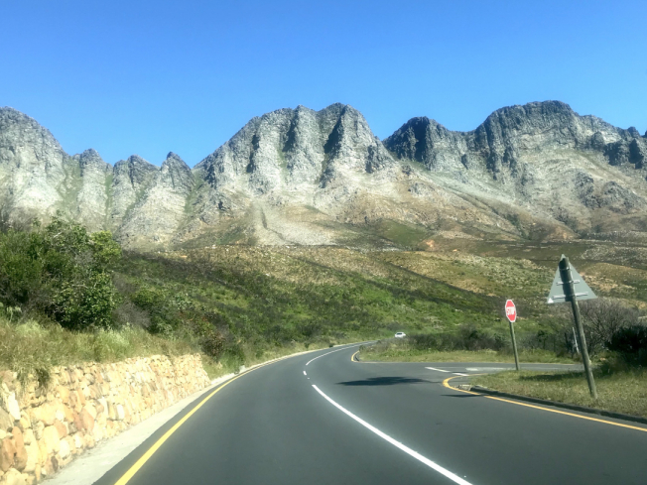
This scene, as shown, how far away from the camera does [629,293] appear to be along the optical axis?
5863 centimetres

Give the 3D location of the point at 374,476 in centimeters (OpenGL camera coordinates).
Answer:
(62, -287, -719)

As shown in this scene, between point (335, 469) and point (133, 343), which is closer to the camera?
point (335, 469)

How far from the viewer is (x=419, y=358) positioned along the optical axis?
1459 inches

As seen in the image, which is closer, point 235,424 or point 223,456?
point 223,456

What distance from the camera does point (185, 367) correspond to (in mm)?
20250

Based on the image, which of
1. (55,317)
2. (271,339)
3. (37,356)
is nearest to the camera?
(37,356)

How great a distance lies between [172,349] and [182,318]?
9.38 meters

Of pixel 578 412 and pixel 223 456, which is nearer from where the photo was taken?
pixel 223 456

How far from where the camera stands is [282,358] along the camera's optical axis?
4384 cm

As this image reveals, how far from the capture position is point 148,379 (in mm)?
14916

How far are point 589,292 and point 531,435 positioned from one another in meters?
5.13

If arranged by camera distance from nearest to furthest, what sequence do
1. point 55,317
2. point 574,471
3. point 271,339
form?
point 574,471 < point 55,317 < point 271,339

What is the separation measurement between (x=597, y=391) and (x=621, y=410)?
343 cm

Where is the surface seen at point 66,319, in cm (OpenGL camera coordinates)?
(-664, -201, -1499)

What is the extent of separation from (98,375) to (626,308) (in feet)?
98.3

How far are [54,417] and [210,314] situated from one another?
28982mm

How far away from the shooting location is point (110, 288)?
1672 centimetres

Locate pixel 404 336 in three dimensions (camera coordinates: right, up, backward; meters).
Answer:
(7.04, -8.24, -51.22)

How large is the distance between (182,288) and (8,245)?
42.0 metres

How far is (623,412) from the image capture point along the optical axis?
10.7m

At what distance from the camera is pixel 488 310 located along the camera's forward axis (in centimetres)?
7422

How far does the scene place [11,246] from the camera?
14.5 m
